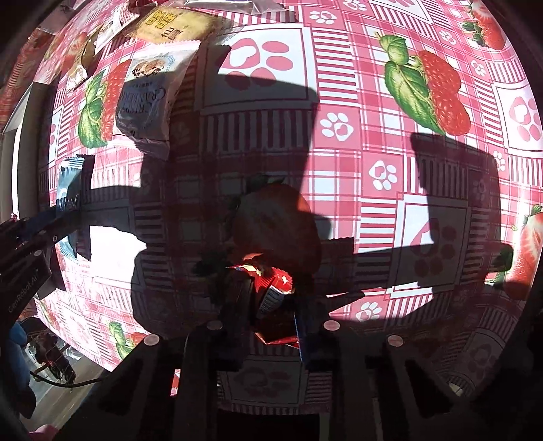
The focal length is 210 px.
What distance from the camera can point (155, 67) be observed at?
11.4cm

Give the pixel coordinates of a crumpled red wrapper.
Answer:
(275, 283)

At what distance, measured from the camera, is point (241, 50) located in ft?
0.441

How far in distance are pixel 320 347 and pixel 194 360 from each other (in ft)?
0.149

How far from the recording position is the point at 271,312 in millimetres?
102

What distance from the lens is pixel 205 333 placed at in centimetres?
7.0

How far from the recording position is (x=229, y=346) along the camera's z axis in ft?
0.222

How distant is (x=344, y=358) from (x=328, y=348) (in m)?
0.011

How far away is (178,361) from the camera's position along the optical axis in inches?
2.43

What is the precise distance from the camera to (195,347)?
6.2 centimetres

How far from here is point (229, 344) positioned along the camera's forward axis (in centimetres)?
6.9

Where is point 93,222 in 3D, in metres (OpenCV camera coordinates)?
(-0.214, -0.008, 0.180)

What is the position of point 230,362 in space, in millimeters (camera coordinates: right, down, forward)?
(-15, 47, 62)
